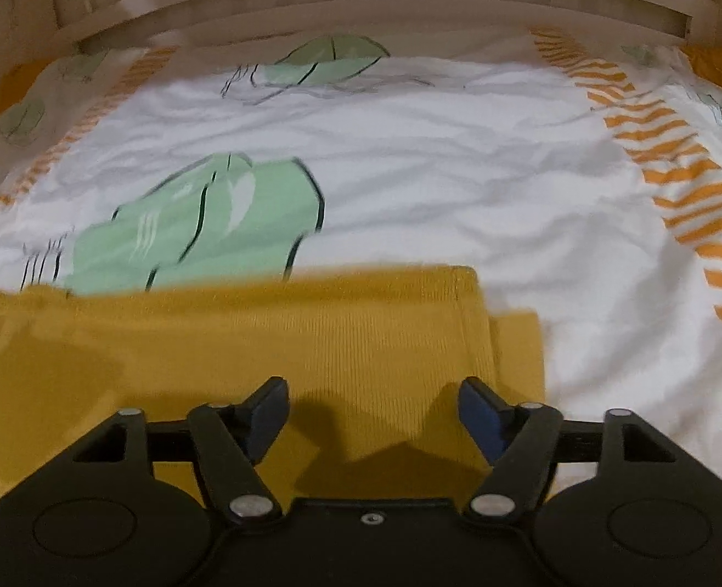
depth at the mustard garment seen at 271,349: 7.6 inches
the mustard garment seen at 271,349 / the spot at pixel 516,57 distance: 24.6 inches
the sheet seen at 423,162 depth (from camera): 12.0 inches
camera-nearest of the spot at pixel 193,148 and the spot at pixel 321,513: The spot at pixel 321,513
depth order the spot at pixel 516,57 vs the spot at pixel 222,337 - farther: The spot at pixel 516,57
